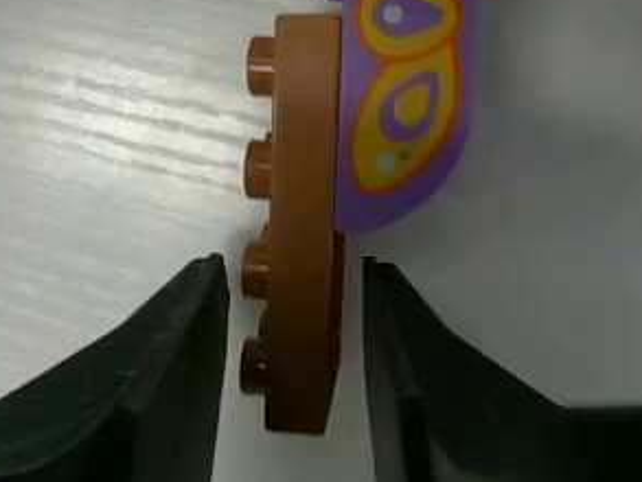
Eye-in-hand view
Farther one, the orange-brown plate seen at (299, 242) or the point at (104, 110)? The point at (104, 110).
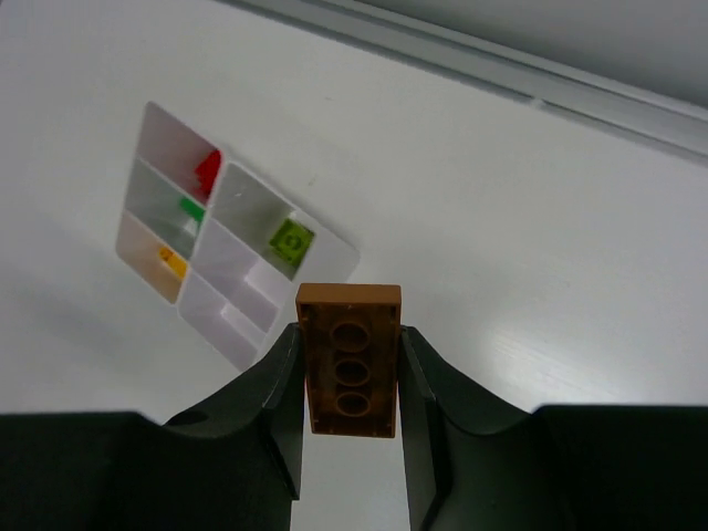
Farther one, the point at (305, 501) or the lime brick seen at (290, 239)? The lime brick seen at (290, 239).
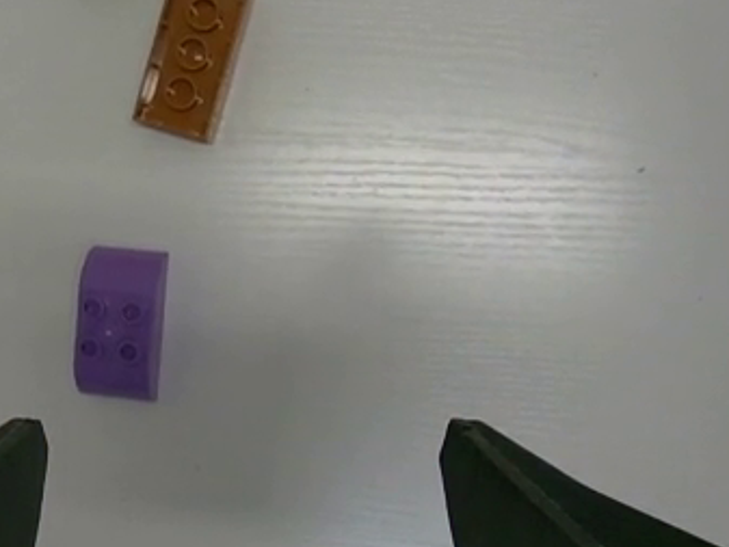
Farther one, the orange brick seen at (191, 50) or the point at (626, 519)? The orange brick seen at (191, 50).
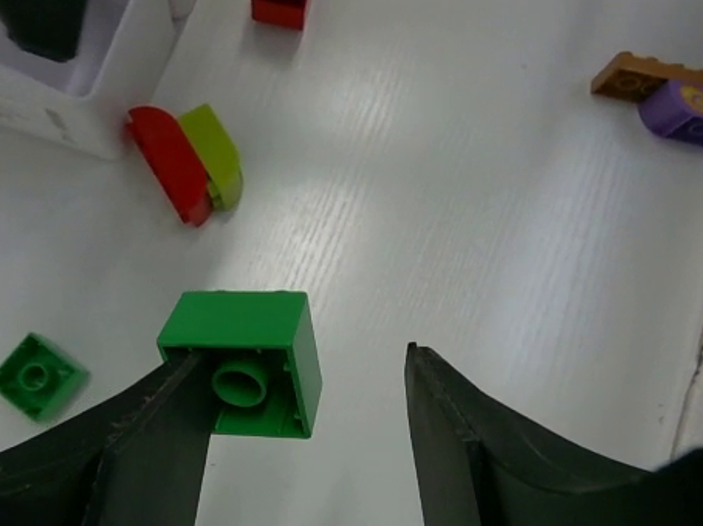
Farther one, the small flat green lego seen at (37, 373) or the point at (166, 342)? The small flat green lego seen at (37, 373).
